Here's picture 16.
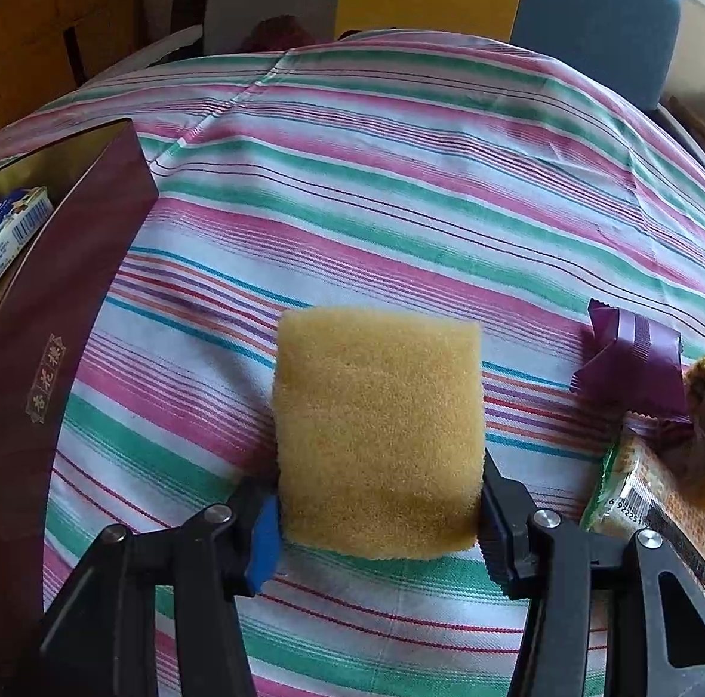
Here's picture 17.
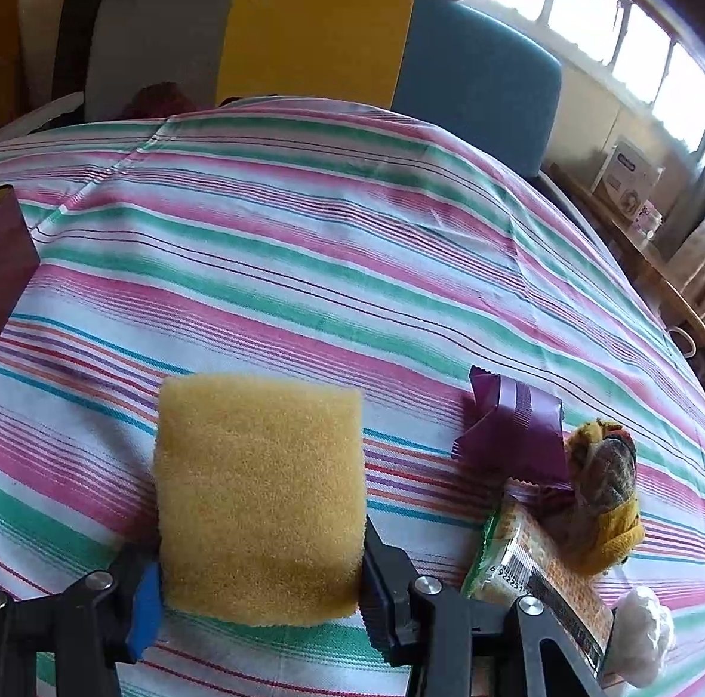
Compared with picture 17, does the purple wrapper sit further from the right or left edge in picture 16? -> left
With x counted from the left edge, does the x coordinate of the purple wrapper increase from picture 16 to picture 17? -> no
